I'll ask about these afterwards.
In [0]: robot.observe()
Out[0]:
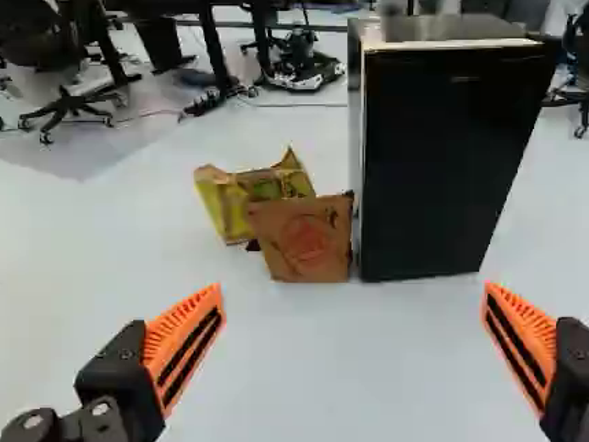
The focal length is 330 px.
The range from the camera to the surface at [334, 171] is 1.8 m.
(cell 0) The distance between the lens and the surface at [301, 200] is 1.1 m.
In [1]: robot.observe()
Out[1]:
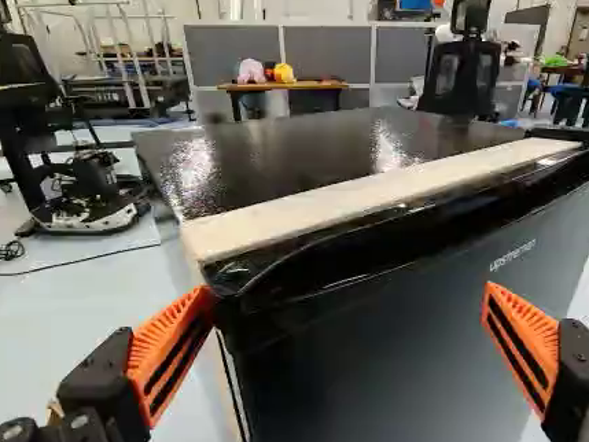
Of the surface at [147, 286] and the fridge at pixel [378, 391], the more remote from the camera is the surface at [147, 286].
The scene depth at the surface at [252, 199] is 0.2 m.
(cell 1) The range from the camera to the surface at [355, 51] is 3.0 m.
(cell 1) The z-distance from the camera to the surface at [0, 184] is 2.8 m.
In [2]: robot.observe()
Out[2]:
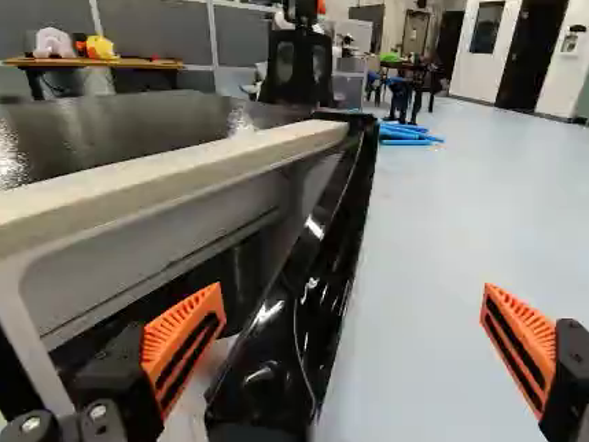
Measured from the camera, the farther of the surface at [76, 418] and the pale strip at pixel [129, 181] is the pale strip at pixel [129, 181].
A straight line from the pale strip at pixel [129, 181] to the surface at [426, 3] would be 9.8 m long.
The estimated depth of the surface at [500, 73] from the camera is 6.2 m.
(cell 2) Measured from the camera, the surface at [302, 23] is 1.7 m away.
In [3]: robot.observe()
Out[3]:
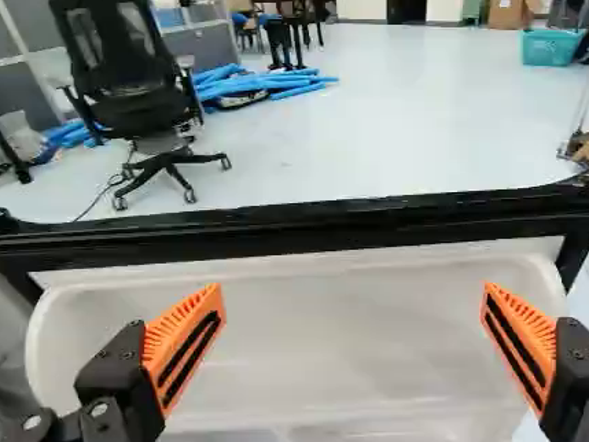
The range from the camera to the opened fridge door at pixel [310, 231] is 0.2 m.
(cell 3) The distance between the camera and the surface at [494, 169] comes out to 1.7 m.
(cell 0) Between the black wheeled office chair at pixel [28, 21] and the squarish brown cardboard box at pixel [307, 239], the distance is 2.1 m.
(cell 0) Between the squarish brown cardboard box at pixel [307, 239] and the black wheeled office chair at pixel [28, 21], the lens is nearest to the squarish brown cardboard box.
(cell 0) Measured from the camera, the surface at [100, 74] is 3.4 m away.
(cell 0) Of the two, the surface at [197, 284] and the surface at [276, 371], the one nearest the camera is the surface at [276, 371].
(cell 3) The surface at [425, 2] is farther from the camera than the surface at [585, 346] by 5.7 m.
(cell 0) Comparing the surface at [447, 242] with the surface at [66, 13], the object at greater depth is the surface at [66, 13].
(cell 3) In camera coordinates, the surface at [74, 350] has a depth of 0.3 m.
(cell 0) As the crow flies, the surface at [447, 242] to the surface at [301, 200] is 0.5 m.
